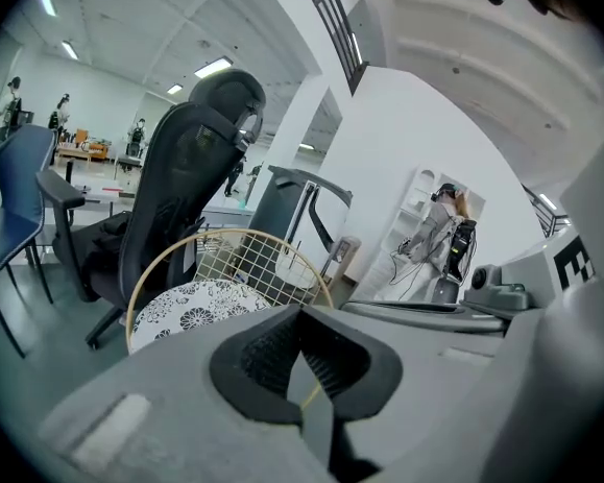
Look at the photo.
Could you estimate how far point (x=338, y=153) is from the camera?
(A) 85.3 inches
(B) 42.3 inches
A
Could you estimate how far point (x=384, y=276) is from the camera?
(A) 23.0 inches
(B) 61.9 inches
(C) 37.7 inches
B
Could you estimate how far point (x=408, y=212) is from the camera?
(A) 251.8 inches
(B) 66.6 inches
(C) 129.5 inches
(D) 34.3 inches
B
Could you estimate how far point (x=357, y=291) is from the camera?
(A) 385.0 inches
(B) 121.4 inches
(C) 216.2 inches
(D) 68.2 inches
D
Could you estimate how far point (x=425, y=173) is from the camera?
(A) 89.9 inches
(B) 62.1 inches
B
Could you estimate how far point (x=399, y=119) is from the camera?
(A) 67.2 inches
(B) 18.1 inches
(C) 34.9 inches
A
